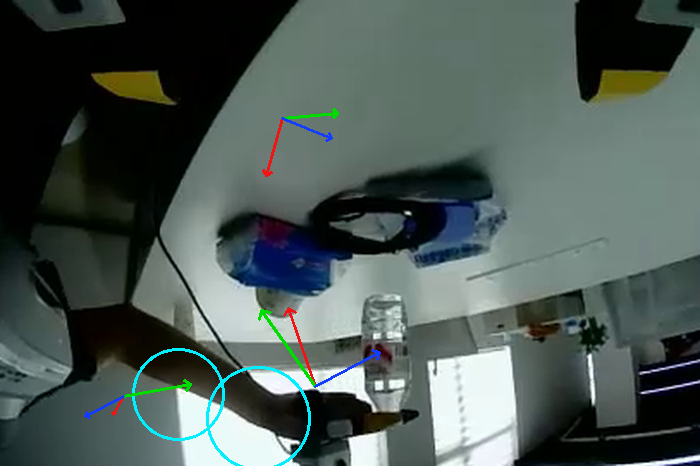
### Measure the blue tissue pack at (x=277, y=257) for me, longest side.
approximately 142mm

